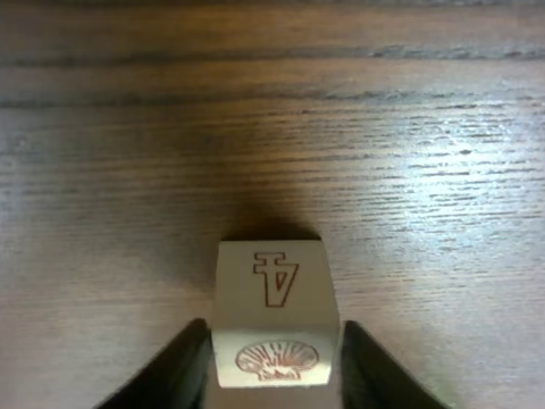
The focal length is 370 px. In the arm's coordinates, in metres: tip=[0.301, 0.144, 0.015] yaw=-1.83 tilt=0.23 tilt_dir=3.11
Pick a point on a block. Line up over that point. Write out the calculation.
Block: at (277, 312)
Going straight down, the gripper lands at: (271, 338)
Offset right in the image ~ 0.001 m
Offset up in the image ~ 0.012 m
Image right, in the arm's axes = (cos(yaw), sin(yaw)) = (cos(-1.83), sin(-1.83)) = (-0.256, -0.967)
Image up, in the arm's axes = (-sin(yaw), cos(yaw)) = (0.967, -0.256)
Move = offset right * image right + offset up * image up = 0.001 * (-0.256, -0.967) + 0.012 * (0.967, -0.256) = (0.011, -0.004) m
Target = tip + move = (0.301, 0.144) + (0.011, -0.004) = (0.312, 0.140) m
Length of the move = sqrt(0.011**2 + (-0.004)**2) = 0.012 m
Lined up already (within 0.02 m)? 0.012 < 0.02, so yes
